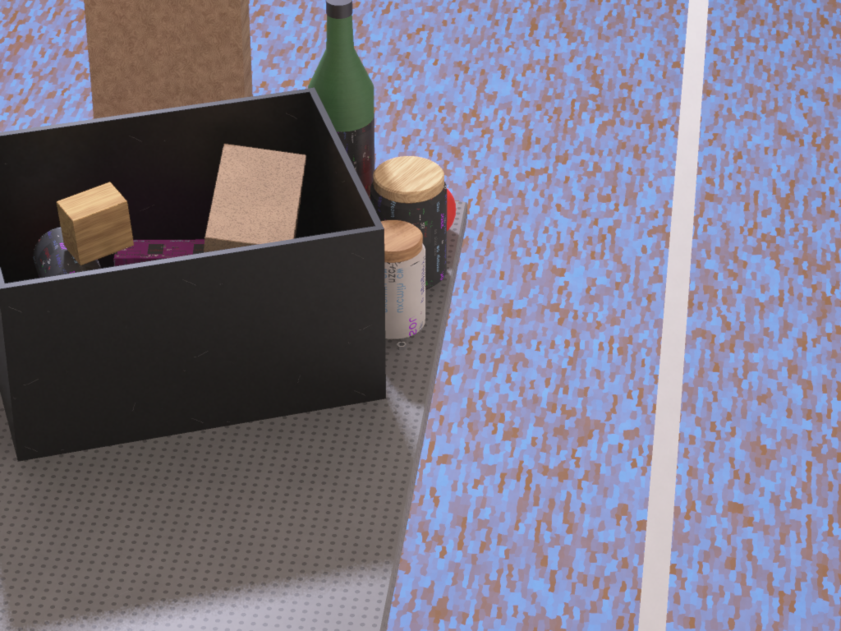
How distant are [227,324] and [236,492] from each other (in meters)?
0.174

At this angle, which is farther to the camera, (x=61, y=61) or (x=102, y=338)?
(x=61, y=61)

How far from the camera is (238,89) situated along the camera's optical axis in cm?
449.4

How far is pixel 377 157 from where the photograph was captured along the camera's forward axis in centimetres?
498.6

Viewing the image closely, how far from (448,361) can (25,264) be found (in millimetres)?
1574

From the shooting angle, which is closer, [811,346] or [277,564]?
[277,564]

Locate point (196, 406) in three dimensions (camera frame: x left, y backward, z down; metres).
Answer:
(0.237, -2.771, 0.096)

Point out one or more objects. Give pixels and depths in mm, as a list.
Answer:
- block (95, 223): 2756 mm

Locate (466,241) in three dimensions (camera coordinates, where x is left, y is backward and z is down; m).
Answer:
(-0.084, -4.751, -0.135)

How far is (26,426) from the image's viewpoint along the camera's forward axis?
272.4cm

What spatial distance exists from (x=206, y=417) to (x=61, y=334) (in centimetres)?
19.9

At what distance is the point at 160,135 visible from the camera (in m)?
2.916

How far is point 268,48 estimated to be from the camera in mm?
5327

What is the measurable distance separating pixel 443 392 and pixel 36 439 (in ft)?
5.575

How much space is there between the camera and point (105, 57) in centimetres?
449.1

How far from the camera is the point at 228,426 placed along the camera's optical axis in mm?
2797

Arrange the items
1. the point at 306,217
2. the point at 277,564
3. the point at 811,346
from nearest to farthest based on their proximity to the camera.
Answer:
the point at 277,564 < the point at 306,217 < the point at 811,346

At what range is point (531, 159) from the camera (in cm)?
497.9
